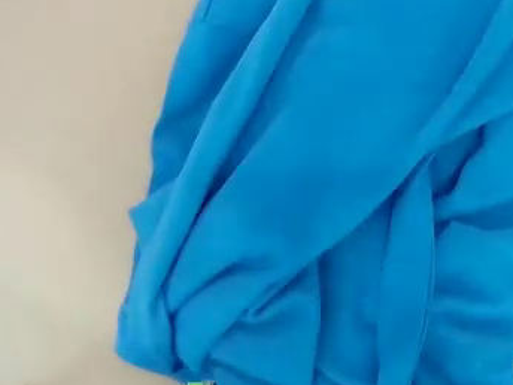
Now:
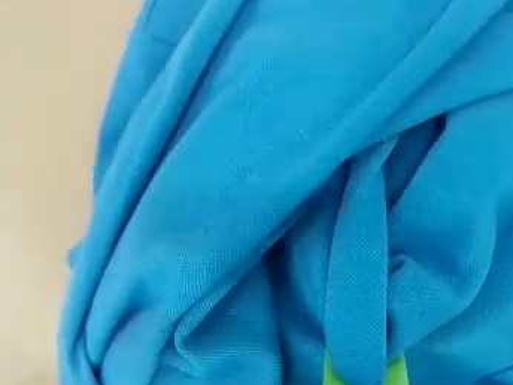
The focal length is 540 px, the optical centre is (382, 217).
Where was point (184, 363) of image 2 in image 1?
[253, 323]
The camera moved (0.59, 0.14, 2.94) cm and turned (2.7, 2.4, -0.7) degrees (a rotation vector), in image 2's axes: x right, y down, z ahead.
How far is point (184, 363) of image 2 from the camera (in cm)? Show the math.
Match in image 1: (253, 323)
Lens distortion: too large to triangulate
Depth ≈ 15.2 cm
